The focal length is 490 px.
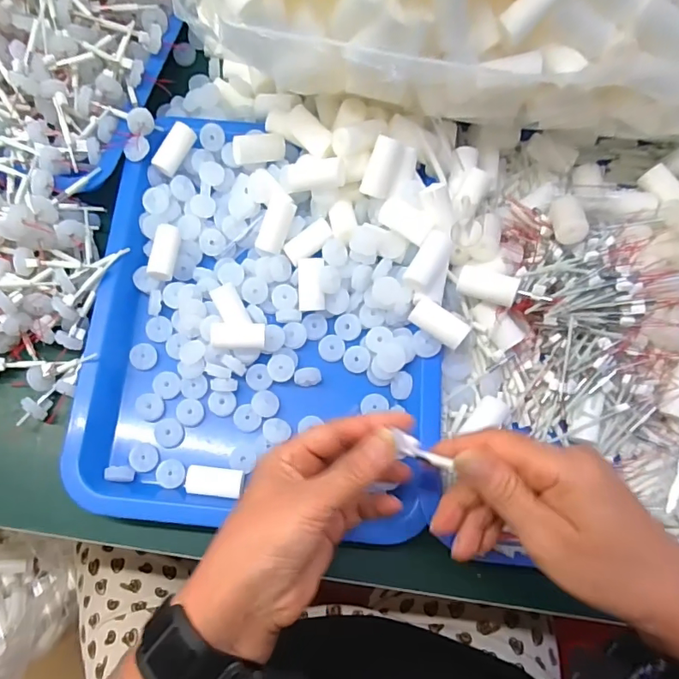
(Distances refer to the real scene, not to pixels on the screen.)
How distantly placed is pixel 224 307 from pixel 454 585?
0.278 meters

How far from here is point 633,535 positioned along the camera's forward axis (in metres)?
0.233

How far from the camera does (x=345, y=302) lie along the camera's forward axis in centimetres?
39.0

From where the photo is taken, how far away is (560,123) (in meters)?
0.421

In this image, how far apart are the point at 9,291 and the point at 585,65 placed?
423 millimetres

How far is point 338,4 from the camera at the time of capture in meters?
0.320

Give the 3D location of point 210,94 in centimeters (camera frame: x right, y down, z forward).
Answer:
(-11.6, -21.1, 43.9)

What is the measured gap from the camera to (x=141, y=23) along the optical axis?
17.09 inches

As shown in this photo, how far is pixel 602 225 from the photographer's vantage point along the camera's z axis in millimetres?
445

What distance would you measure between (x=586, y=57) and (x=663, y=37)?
0.143 ft

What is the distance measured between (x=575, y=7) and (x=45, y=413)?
44.7 centimetres

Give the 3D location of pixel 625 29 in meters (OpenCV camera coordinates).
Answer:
(0.175, -0.191, 0.353)

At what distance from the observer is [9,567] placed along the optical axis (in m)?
0.585

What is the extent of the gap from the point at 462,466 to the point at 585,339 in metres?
0.192

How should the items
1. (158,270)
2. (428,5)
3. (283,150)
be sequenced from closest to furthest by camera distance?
(428,5) → (158,270) → (283,150)

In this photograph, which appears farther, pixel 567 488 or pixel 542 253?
pixel 542 253

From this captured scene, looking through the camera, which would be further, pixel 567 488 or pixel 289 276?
pixel 289 276

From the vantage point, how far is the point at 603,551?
0.233 meters

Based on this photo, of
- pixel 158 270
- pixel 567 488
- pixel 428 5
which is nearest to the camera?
pixel 567 488

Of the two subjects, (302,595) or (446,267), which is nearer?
(302,595)

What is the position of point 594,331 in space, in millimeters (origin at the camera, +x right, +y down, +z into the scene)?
(185, -3, 392)

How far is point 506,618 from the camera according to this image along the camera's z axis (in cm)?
50.1

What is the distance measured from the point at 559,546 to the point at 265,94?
41.0cm
